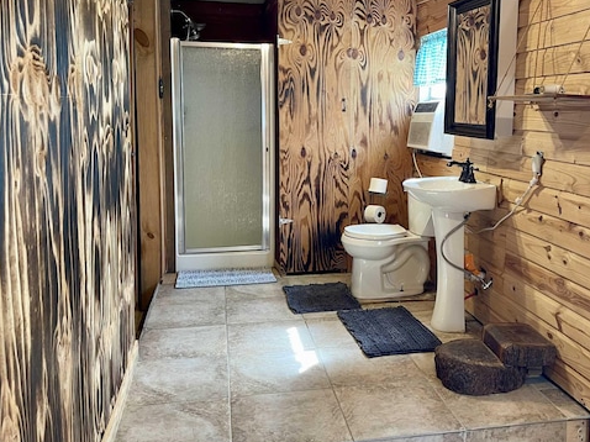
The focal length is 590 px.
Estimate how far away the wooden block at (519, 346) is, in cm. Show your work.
Opposite edges: (482, 339), (556, 350)
Real span ≈ 32.2 cm
Span in the image = √((556 − 482)² + (350 − 339)²) = 75 px
Distance = focal length × real span / span in the image = 590 × 32.2 / 75 = 253.3 cm
